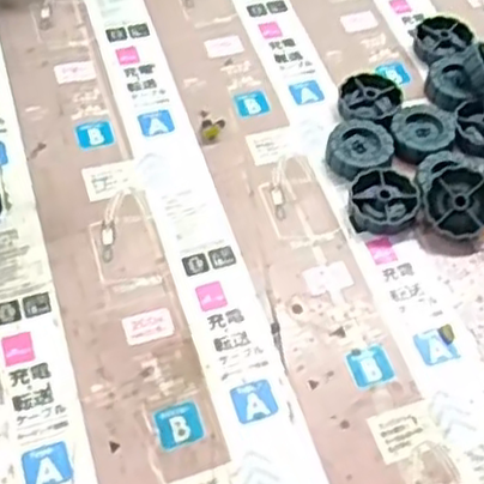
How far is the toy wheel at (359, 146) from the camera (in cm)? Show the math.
Endpoints: (325, 150), (394, 150)
Physical size ~ 4.1 cm
Size in pixels = 394 - 325 = 69 px
Focal length ~ 810 px
Depth = focal length * physical size / size in pixels = 810 * 4.1 / 69 = 48.1 cm
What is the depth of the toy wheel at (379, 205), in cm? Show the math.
Endpoints: (348, 201), (420, 201)
Physical size ~ 4.0 cm
Size in pixels = 420 - 348 = 72 px
Depth = focal length * physical size / size in pixels = 810 * 4.0 / 72 = 45.0 cm
